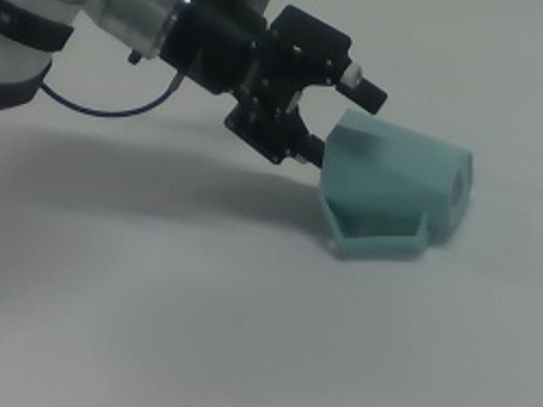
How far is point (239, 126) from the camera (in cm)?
107.5
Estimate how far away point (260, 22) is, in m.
1.02
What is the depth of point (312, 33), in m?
0.98
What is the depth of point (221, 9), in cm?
101.6
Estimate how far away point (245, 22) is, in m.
1.01
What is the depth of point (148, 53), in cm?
102.3
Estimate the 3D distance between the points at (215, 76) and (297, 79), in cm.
6.5
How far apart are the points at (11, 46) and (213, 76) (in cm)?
15.8
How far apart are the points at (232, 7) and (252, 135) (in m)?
0.12
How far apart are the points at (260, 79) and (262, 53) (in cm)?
2.1
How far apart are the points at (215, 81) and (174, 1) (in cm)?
6.9
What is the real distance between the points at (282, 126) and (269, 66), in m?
0.06
